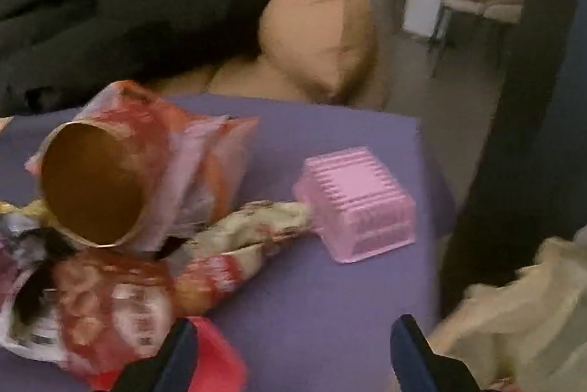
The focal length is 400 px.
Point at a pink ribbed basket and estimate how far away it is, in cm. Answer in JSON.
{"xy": [357, 205], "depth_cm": 24.4}
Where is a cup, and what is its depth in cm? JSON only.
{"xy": [95, 186], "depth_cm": 20.0}
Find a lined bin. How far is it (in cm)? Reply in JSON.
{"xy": [582, 340], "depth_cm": 22.4}
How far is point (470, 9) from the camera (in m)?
1.617
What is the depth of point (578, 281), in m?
0.256
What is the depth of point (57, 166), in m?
0.183
